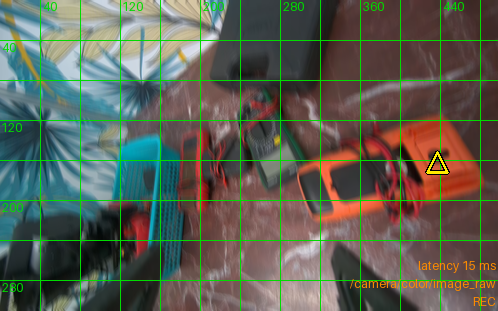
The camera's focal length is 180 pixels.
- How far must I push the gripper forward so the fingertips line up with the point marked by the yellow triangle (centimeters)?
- Approx. 9.8 centimeters
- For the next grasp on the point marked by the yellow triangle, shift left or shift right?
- Right
